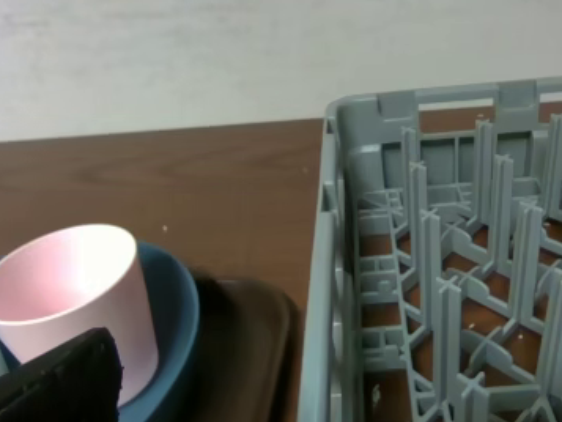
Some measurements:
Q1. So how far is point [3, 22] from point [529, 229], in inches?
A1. Looks like 23.9 in.

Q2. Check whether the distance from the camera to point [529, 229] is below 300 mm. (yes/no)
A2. yes

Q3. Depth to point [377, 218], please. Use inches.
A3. Maybe 15.7 in.

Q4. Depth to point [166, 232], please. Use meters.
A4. Looks like 0.460 m.

